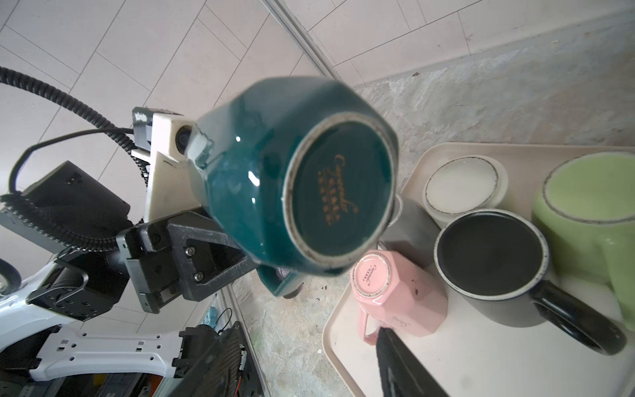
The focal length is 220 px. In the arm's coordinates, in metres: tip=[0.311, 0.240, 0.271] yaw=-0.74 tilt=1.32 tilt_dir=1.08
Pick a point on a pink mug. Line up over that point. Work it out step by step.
Pink mug: at (398, 292)
Spot straight below the gripper: (471, 395)
Offset right in the image ≈ -0.008 m
Offset up in the image ≈ 0.073 m
Image right, in the arm's axes = (cos(yaw), sin(yaw)) = (cos(-0.74), sin(-0.74)) = (0.738, -0.674)
Image up, in the arm's axes = (-sin(yaw), cos(yaw)) = (0.674, 0.738)
Move = offset right · image right + offset up · image up = -0.008 · (0.738, -0.674) + 0.073 · (0.674, 0.738) = (0.043, 0.059) m
Goal = tip + move = (0.311, 0.240) + (0.043, 0.059) = (0.354, 0.299) m
Distance to move = √(0.043² + 0.059²) = 0.073 m
Lined up already (within 0.02 m)? 0.073 ≥ 0.02, so no
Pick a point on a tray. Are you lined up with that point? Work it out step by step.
Tray: at (481, 357)
Spot straight below the gripper: (471, 395)
Offset right in the image ≈ 0.024 m
Offset up in the image ≈ 0.029 m
Image right, in the arm's axes = (cos(yaw), sin(yaw)) = (cos(-0.74), sin(-0.74)) = (0.738, -0.674)
Image up, in the arm's axes = (-sin(yaw), cos(yaw)) = (0.674, 0.738)
Move = offset right · image right + offset up · image up = 0.024 · (0.738, -0.674) + 0.029 · (0.674, 0.738) = (0.037, 0.005) m
Goal = tip + move = (0.311, 0.240) + (0.037, 0.005) = (0.348, 0.245) m
Distance to move = √(0.037² + 0.005²) = 0.037 m
Lined up (within 0.02 m)? 0.037 ≥ 0.02, so no
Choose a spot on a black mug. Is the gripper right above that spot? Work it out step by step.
Black mug: at (492, 258)
Spot straight below the gripper: (471, 395)
Offset right in the image ≈ 0.077 m
Offset up in the image ≈ 0.074 m
Image right, in the arm's axes = (cos(yaw), sin(yaw)) = (cos(-0.74), sin(-0.74)) = (0.738, -0.674)
Image up, in the arm's axes = (-sin(yaw), cos(yaw)) = (0.674, 0.738)
Move = offset right · image right + offset up · image up = 0.077 · (0.738, -0.674) + 0.074 · (0.674, 0.738) = (0.107, 0.003) m
Goal = tip + move = (0.311, 0.240) + (0.107, 0.003) = (0.418, 0.243) m
Distance to move = √(0.107² + 0.003²) = 0.107 m
Lined up (within 0.02 m)? 0.107 ≥ 0.02, so no
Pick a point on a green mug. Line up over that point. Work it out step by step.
Green mug: at (570, 222)
Spot straight below the gripper: (471, 395)
Offset right in the image ≈ 0.128 m
Offset up in the image ≈ 0.076 m
Image right, in the arm's axes = (cos(yaw), sin(yaw)) = (cos(-0.74), sin(-0.74)) = (0.738, -0.674)
Image up, in the arm's axes = (-sin(yaw), cos(yaw)) = (0.674, 0.738)
Move = offset right · image right + offset up · image up = 0.128 · (0.738, -0.674) + 0.076 · (0.674, 0.738) = (0.146, -0.030) m
Goal = tip + move = (0.311, 0.240) + (0.146, -0.030) = (0.457, 0.210) m
Distance to move = √(0.146² + (-0.030)²) = 0.149 m
Lined up already (within 0.02 m)? 0.149 ≥ 0.02, so no
